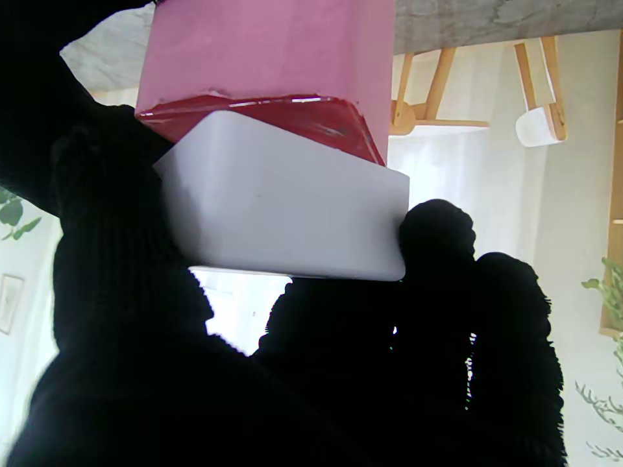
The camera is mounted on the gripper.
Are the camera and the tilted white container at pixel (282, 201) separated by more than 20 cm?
Nope

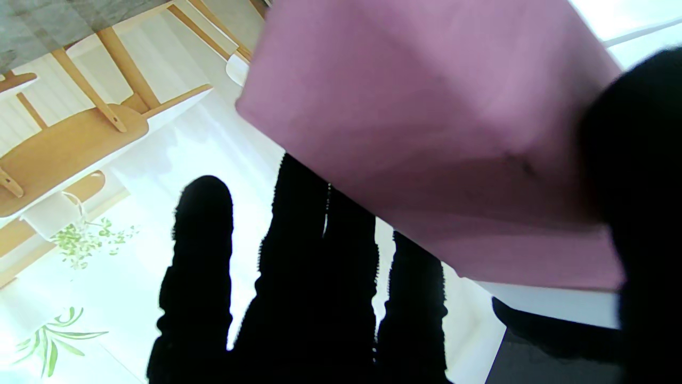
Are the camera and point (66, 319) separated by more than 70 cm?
Nope

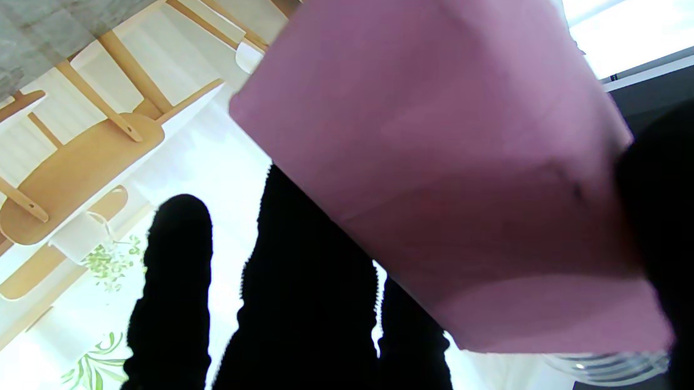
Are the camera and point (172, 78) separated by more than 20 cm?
Yep

